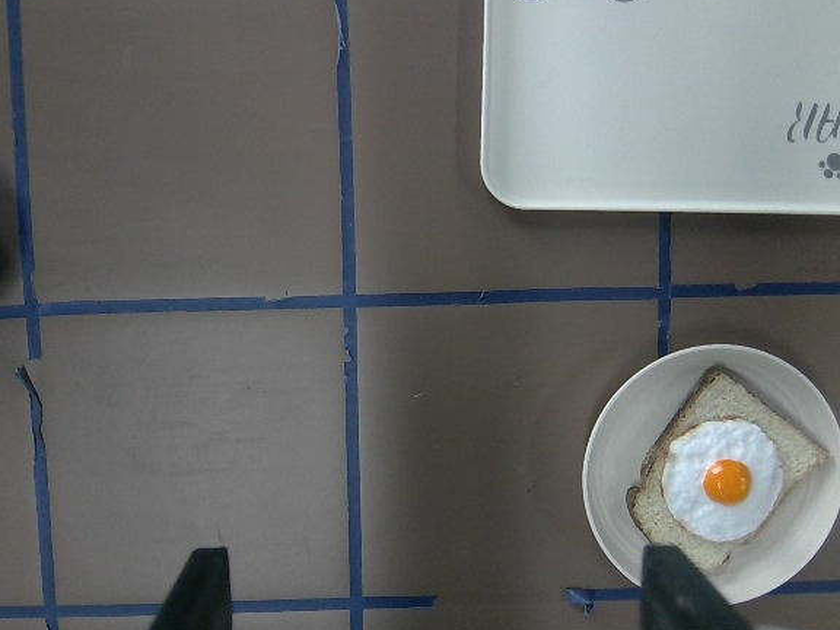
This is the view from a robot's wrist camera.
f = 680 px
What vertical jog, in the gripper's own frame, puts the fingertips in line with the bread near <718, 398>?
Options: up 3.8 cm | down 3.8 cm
down 3.8 cm
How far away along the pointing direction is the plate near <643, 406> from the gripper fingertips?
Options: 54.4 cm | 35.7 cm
35.7 cm
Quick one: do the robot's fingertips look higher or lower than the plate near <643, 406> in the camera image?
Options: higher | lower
lower
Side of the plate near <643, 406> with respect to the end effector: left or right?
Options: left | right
right
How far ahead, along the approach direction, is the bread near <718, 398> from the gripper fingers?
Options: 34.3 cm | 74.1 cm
34.3 cm
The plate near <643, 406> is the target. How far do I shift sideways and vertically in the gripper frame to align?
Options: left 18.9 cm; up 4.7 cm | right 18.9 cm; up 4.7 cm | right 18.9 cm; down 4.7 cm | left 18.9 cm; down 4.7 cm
right 18.9 cm; down 4.7 cm
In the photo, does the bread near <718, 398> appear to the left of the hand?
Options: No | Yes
No
